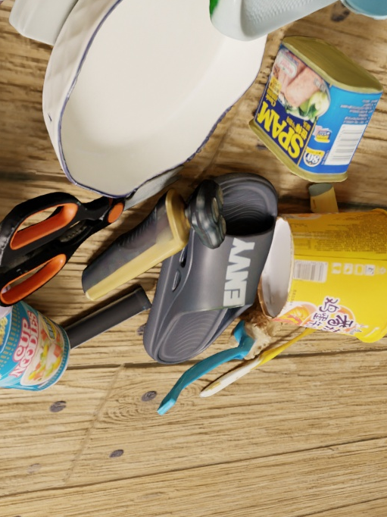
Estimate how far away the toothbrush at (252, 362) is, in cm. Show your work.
Opposite edges: (199, 396), (310, 328)
True size across the line of sight ~ 16.8 cm
Size in the image = sqrt((310 - 199)**2 + (396 - 328)**2) = 130 px
Focal length ~ 690 px
Distance from the camera = focal length * true size / size in the image = 690 * 16.8 / 130 = 89.2 cm
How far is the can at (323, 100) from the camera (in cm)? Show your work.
Opposite edges: (342, 51), (290, 170)
True size across the line of sight ~ 10.7 cm
Size in the image = sqrt((342 - 290)**2 + (170 - 51)**2) = 130 px
Distance from the camera = focal length * true size / size in the image = 690 * 10.7 / 130 = 56.8 cm
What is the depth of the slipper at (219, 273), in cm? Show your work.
Opposite edges: (235, 173), (179, 363)
True size across the line of sight ~ 20.3 cm
Size in the image = sqrt((235 - 179)**2 + (363 - 173)**2) = 198 px
Distance from the camera = focal length * true size / size in the image = 690 * 20.3 / 198 = 70.7 cm
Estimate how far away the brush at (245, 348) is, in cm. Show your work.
Opposite edges: (159, 415), (264, 313)
True size across the line of sight ~ 15.3 cm
Size in the image = sqrt((264 - 159)**2 + (415 - 313)**2) = 146 px
Distance from the camera = focal length * true size / size in the image = 690 * 15.3 / 146 = 72.3 cm
